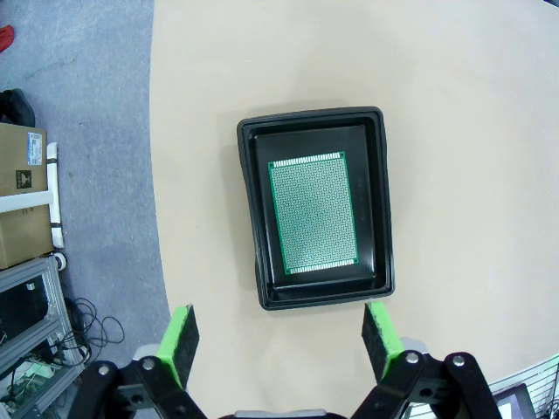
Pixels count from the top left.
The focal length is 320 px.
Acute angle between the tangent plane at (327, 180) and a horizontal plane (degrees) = 3
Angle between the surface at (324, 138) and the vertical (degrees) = 87
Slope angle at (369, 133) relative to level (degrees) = 76
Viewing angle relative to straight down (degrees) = 7
